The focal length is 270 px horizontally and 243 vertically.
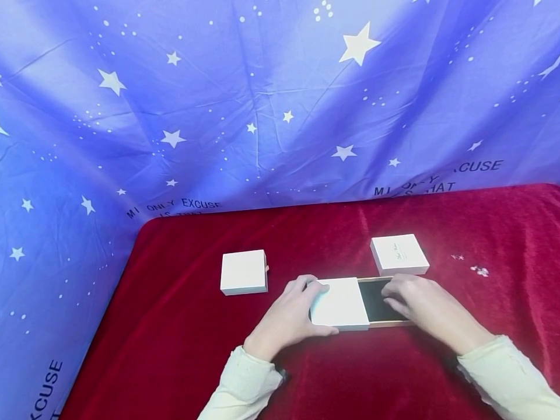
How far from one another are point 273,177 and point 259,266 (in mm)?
208

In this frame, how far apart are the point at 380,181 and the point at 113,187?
59.7 centimetres

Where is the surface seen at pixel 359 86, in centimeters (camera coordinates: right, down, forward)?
(11.5, -20.1, 41.6)

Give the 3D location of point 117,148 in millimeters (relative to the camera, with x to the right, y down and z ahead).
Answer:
(-325, -137, 517)

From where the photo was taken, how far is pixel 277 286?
563 mm

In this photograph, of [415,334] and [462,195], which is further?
[462,195]

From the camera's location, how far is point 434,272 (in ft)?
1.777

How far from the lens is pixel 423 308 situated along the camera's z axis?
1.304 feet

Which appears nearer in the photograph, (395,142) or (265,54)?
(265,54)

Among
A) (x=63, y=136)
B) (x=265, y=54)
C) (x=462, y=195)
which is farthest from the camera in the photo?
(x=462, y=195)

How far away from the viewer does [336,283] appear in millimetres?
513

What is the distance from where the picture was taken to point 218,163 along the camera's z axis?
1.919ft

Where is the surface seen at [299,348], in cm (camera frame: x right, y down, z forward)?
(3.2, 26.4, 47.8)

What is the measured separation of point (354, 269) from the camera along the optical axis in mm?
562

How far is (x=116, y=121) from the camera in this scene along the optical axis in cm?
46.6

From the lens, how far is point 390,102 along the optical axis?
0.449m

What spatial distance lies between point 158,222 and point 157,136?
316 mm

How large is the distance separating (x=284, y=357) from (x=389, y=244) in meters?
0.301

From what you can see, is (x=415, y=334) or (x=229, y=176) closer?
(x=415, y=334)

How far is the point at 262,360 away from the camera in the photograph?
0.382 metres

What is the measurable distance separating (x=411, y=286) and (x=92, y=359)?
1.882 feet

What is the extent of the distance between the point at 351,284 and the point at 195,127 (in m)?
0.427

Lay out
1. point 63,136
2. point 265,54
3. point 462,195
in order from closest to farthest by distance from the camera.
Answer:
point 265,54 → point 63,136 → point 462,195
